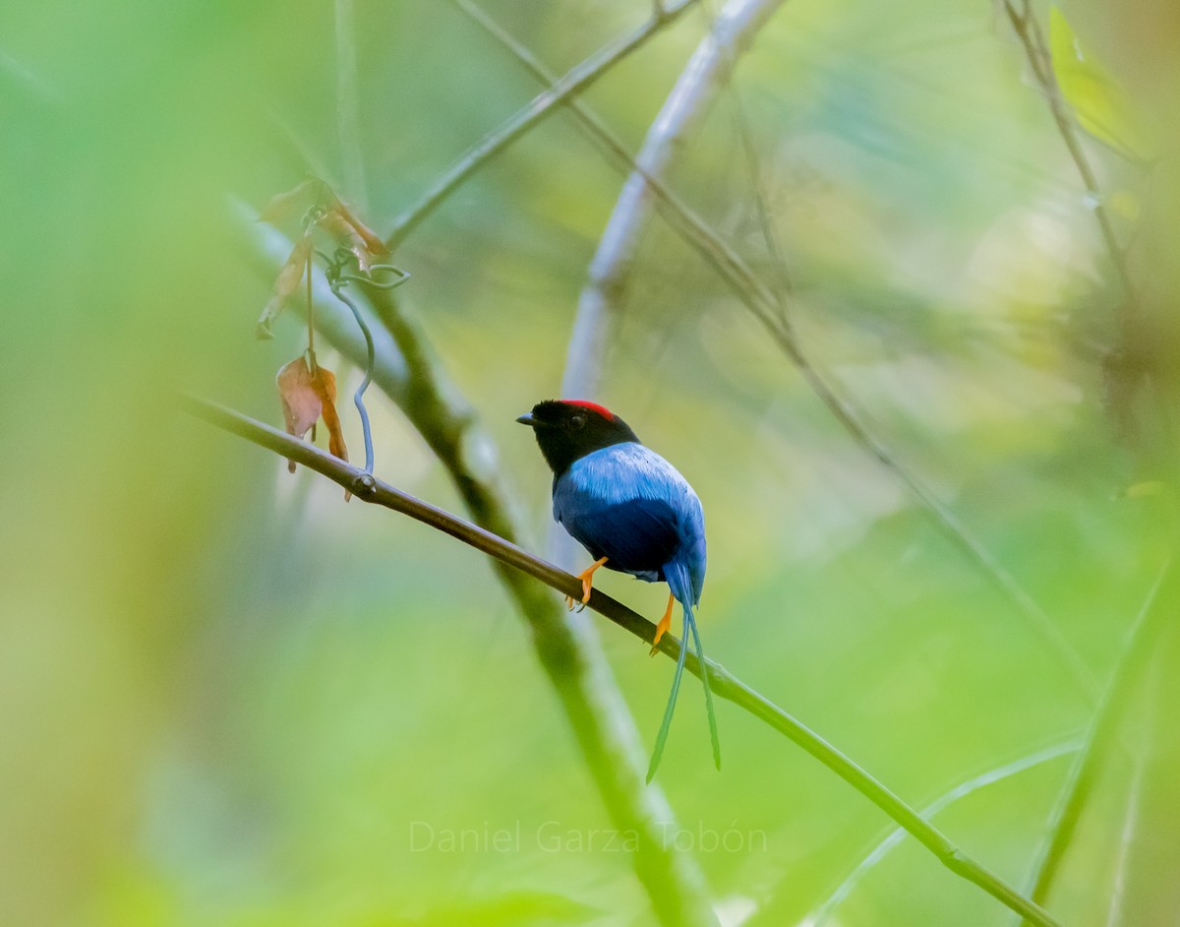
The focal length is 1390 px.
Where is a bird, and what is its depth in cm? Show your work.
Position in the image: (626, 524)
Endpoints: (570, 400), (719, 768)
Span in pixels = √((719 − 570)² + (768 − 400)²) = 397 px
Physical span ≈ 12.5 cm
Depth = focal length × physical span / span in pixels = 1390 × 12.5 / 397 = 43.8 cm
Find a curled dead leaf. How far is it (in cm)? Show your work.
Position in the image: (311, 405)
Endpoints: (293, 360), (347, 500)
Span in pixels = √((347 − 293)² + (500 − 360)²) = 150 px
Physical span ≈ 4.7 cm
Depth = focal length × physical span / span in pixels = 1390 × 4.7 / 150 = 43.6 cm
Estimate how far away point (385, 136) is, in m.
0.479
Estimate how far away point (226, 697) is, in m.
0.430
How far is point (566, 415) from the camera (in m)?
0.460
